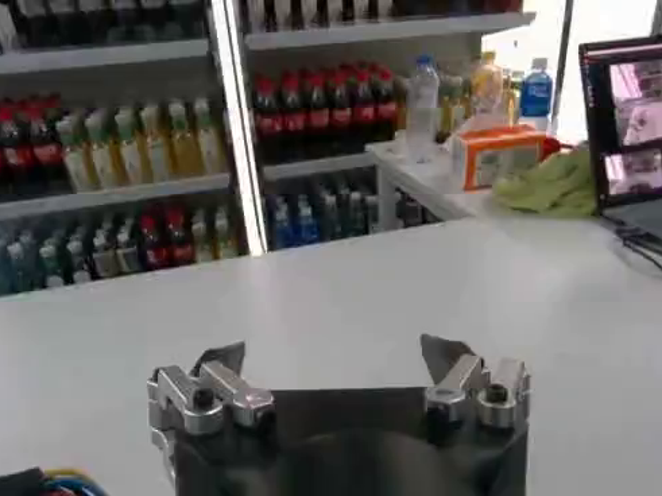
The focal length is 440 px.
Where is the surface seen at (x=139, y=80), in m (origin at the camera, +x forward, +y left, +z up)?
(1.443, 0.633, 0.553)

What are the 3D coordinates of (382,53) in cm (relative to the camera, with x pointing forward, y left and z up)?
(160.6, -18.5, 70.4)

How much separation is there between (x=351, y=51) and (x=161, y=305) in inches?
52.41

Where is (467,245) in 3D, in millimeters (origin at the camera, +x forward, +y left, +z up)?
(596, -183, 2)

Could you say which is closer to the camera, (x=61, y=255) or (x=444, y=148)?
(x=444, y=148)

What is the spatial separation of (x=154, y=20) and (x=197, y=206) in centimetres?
55.5

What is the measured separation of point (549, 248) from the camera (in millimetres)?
576

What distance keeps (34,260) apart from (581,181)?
4.507 ft

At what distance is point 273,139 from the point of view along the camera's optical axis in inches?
51.05

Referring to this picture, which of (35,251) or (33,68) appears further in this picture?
(35,251)

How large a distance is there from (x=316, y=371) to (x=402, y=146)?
824 millimetres

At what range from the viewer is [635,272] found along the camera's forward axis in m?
0.505

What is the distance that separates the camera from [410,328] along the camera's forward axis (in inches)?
17.47

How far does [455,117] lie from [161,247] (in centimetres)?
99.4

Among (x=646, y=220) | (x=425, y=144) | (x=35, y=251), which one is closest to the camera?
(x=646, y=220)

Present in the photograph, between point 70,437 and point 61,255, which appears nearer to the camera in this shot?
point 70,437

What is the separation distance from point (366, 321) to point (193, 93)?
131.9 cm

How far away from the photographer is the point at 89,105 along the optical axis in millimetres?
1421

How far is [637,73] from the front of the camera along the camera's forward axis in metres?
0.652

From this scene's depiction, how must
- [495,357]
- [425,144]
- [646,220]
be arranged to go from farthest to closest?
[425,144] → [646,220] → [495,357]

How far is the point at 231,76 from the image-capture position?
1.067 meters

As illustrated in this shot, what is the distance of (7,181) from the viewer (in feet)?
3.811

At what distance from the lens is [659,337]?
15.88 inches
